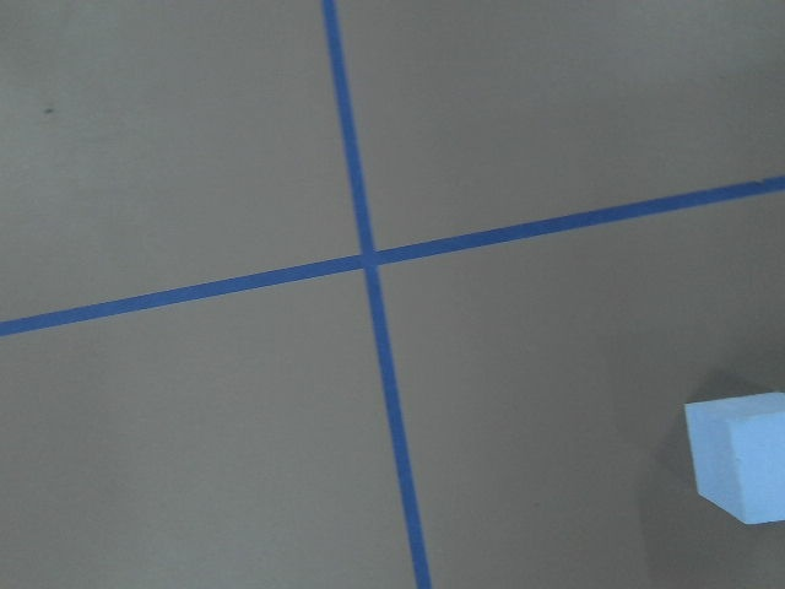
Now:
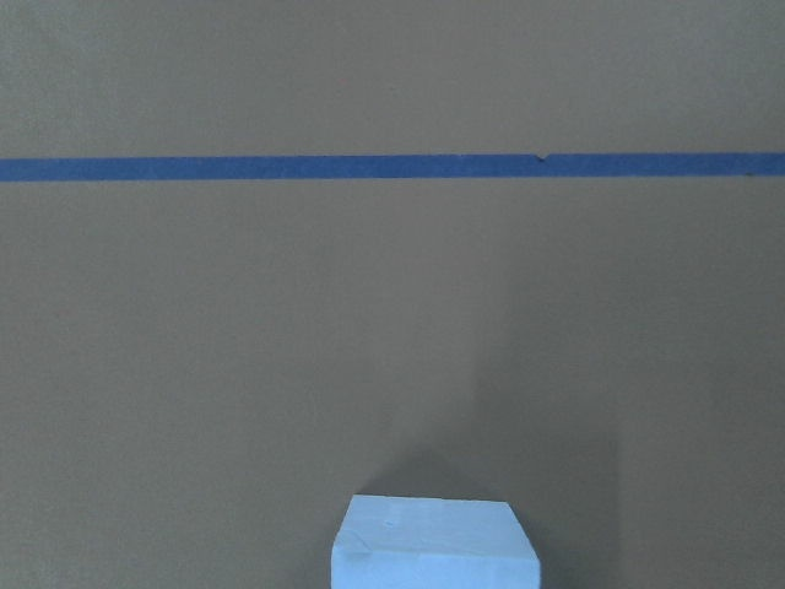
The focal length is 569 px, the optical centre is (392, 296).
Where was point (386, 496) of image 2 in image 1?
[703, 401]
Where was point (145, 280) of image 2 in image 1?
[526, 300]
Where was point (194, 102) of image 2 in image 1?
[532, 185]
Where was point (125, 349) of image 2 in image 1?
[524, 343]
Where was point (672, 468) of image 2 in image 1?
out of view
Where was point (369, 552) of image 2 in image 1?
[752, 417]
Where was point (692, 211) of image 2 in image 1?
out of view
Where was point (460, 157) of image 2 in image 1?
[706, 189]
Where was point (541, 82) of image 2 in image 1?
[747, 133]
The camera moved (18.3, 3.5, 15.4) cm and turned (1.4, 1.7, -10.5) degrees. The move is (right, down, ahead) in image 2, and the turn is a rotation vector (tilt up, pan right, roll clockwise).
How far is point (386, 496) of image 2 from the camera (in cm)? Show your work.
Same point in image 1: (703, 401)
Lens distortion: small
Corrected for the turn = (703, 401) rotated by (-1.4, -1.7, 10.5) degrees = (658, 467)
Shift in x = 658 - 386 = 272 px
Pixels from centre = 658 - 392 = 266 px
Depth = (focal length * move right - pixels from centre * move ahead) / shift = (569 * 18.3 - 266 * 15.4) / 272 = (10412.7 - 4096.4) / 272 = 6316.3 / 272 = 23.2 cm
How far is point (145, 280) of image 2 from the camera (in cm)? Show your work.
Same point in image 1: (526, 300)
Lens distortion: small
Corrected for the turn = (526, 300) rotated by (-1.4, -1.7, 10.5) degrees = (504, 336)
Shift in x = 504 - 145 = 359 px
Pixels from centre = 504 - 392 = 112 px
Depth = (focal length * move right - pixels from centre * move ahead) / shift = (569 * 18.3 - 112 * 15.4) / 359 = (10412.7 - 1724.8) / 359 = 8687.9 / 359 = 24.2 cm
